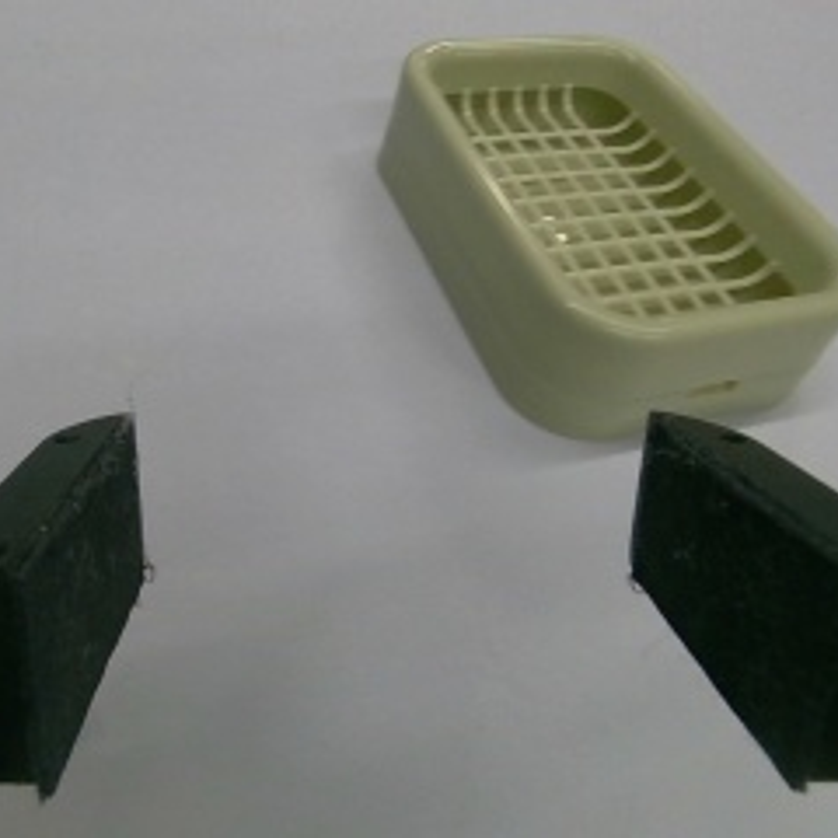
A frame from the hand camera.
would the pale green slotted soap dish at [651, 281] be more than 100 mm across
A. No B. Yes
B. Yes
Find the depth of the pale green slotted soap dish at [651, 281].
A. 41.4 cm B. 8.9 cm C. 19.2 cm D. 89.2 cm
C. 19.2 cm
